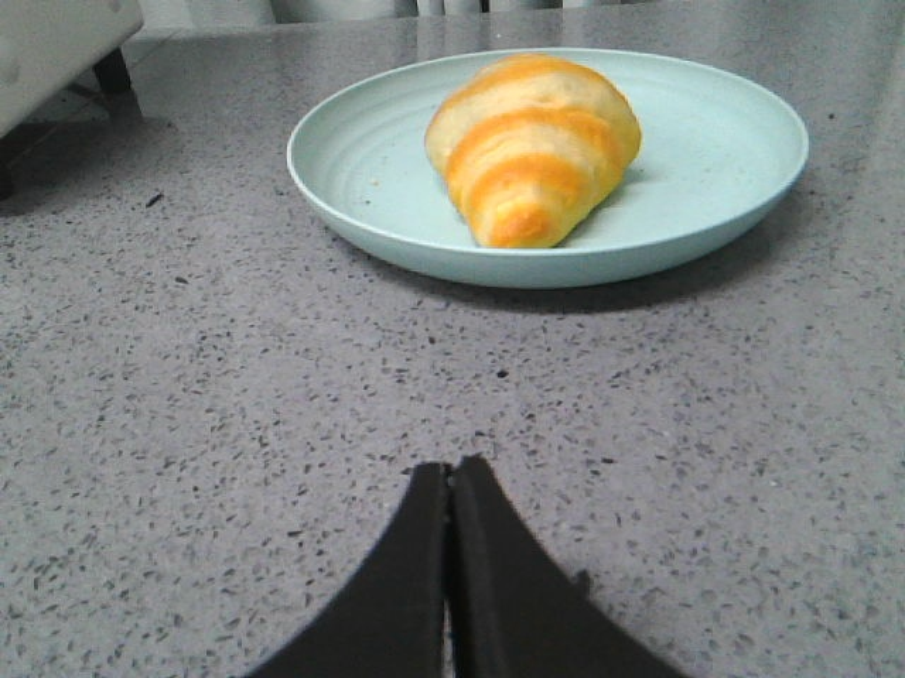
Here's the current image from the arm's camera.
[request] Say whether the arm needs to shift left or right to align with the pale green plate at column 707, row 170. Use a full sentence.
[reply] Relative to the gripper, the pale green plate at column 707, row 170 is on the right.
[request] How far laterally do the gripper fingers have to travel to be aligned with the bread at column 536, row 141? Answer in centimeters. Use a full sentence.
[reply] The left/right gap between the gripper fingers and the bread at column 536, row 141 measures 2.9 cm to the right.
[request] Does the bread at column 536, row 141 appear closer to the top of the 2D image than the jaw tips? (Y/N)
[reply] Y.
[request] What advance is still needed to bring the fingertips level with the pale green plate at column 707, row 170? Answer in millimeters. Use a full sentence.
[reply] Looking down the gripper's axis, the fingertips are behind the pale green plate at column 707, row 170 by 190 mm.
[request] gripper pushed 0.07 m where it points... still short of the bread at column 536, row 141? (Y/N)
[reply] Y
